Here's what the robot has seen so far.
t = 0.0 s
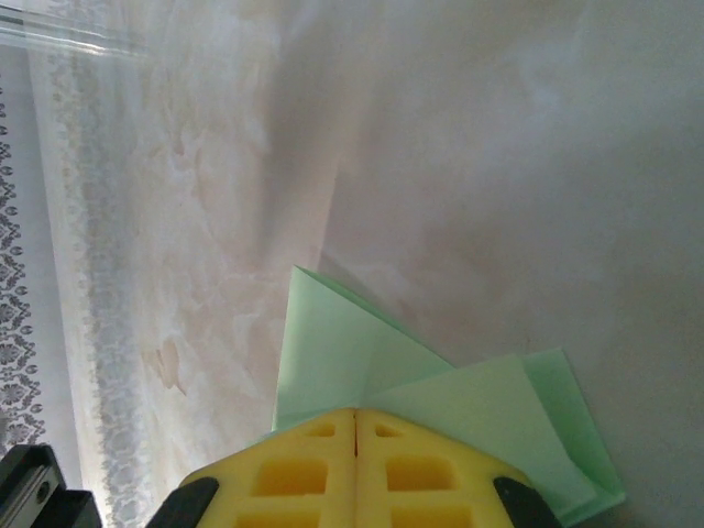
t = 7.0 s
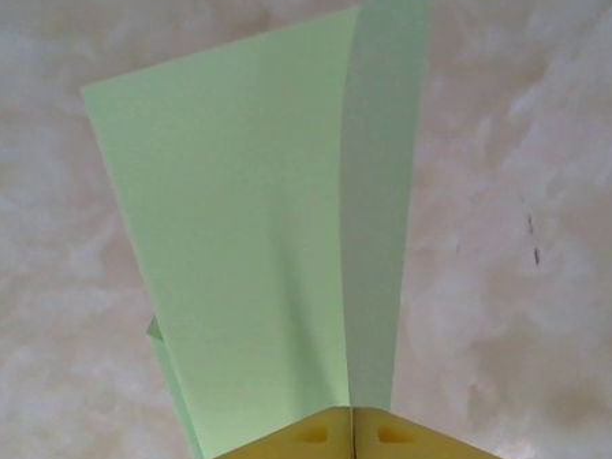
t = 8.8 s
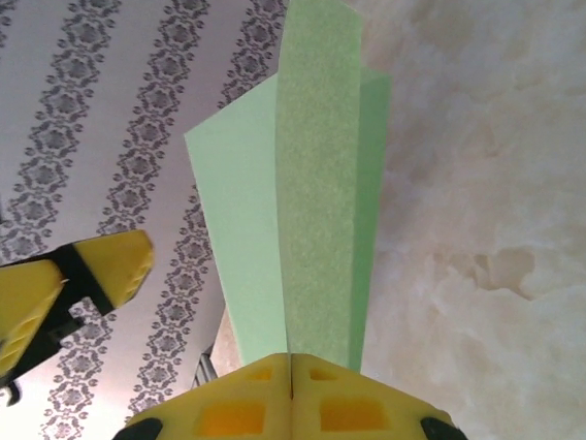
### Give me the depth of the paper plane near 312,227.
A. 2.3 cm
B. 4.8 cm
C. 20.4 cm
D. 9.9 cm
D

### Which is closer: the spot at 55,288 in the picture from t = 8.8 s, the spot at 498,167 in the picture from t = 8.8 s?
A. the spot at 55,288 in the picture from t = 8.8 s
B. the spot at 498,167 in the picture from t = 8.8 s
A

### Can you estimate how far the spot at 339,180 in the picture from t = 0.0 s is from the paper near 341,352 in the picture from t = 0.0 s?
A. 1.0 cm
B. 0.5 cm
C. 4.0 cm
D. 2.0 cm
C

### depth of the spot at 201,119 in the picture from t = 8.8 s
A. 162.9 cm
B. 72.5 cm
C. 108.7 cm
B

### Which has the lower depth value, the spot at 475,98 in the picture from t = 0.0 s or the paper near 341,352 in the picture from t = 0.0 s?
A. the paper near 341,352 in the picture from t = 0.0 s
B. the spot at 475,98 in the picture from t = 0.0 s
B

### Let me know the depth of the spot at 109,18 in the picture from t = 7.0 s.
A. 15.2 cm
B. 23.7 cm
B

